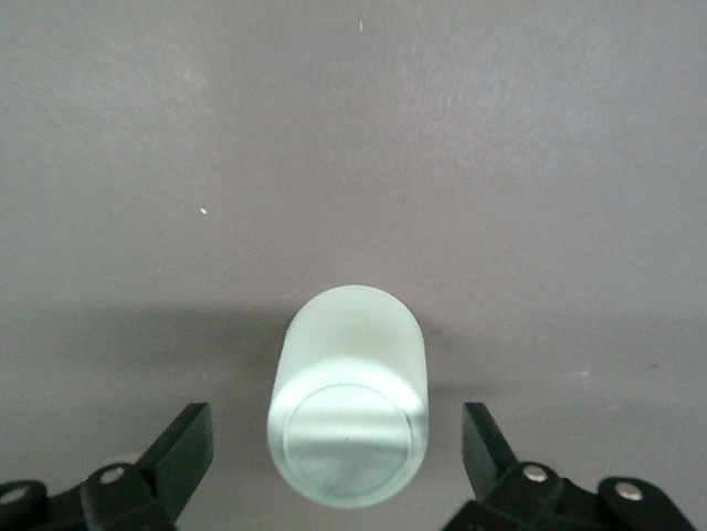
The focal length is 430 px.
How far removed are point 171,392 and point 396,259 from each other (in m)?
0.137

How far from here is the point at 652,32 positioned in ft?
0.659

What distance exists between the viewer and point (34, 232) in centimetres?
21.4

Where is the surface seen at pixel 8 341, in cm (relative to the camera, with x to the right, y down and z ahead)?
(-18.2, 3.9, 22.1)

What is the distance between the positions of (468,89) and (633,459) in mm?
213

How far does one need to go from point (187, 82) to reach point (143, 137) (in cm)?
3.5

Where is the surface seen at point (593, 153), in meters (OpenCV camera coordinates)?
(0.116, -0.056, 0.208)

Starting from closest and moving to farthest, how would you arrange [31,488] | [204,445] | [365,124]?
[31,488]
[204,445]
[365,124]

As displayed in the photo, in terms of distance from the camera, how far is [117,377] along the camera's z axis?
22.3cm

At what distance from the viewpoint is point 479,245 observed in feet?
0.701

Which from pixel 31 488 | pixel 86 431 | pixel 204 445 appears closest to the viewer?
pixel 31 488

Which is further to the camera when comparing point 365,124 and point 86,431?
point 86,431

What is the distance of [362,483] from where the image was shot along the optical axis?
0.135 m

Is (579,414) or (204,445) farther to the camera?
(579,414)

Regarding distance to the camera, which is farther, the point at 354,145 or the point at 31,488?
the point at 354,145

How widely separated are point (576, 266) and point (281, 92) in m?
0.169

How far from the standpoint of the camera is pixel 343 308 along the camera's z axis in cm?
18.9

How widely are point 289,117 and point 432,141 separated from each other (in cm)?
7.0

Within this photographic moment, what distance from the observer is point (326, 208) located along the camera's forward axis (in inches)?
8.34

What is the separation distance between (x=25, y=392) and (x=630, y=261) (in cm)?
32.1

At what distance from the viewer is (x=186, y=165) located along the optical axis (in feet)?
0.687

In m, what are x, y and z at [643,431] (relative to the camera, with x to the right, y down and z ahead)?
(0.153, 0.088, 0.225)

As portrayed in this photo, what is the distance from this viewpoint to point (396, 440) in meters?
0.133
